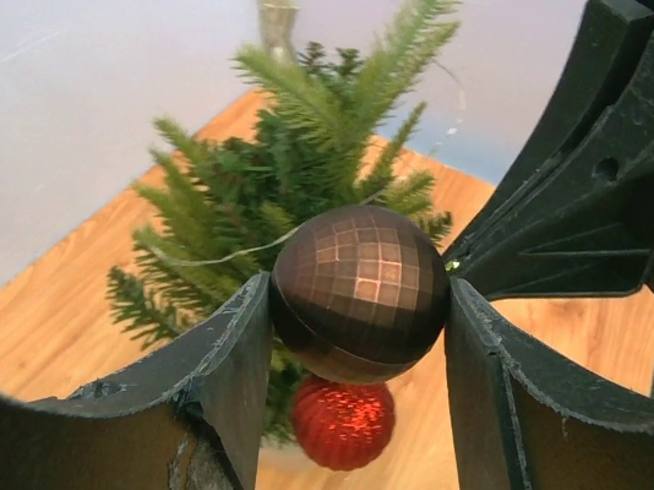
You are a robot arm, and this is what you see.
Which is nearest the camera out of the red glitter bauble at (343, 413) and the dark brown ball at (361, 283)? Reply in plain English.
Of the dark brown ball at (361, 283) and the red glitter bauble at (343, 413), the one nearer the lens is the dark brown ball.
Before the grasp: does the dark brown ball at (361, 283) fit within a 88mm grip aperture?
Yep
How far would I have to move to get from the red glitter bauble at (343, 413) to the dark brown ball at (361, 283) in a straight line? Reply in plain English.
The direct distance between the red glitter bauble at (343, 413) and the dark brown ball at (361, 283) works out to 168mm.
